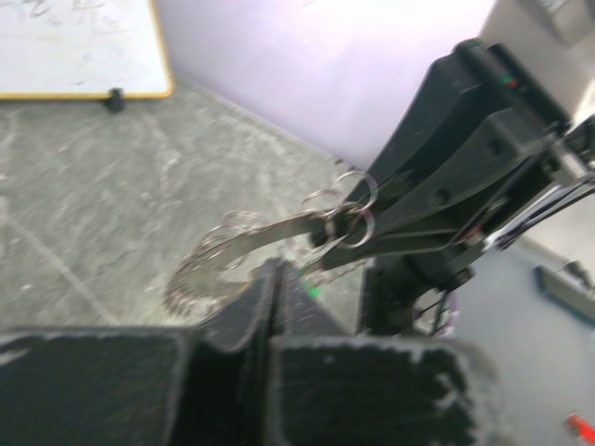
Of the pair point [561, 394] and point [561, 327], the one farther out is point [561, 327].
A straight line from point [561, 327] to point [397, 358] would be 819 mm long.
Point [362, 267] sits 545 mm from the camera.
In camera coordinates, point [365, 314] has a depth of 488 mm.
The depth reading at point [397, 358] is 33 mm.
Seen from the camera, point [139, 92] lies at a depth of 530 mm.
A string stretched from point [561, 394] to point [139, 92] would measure 787 mm.
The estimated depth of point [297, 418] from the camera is 30 mm.
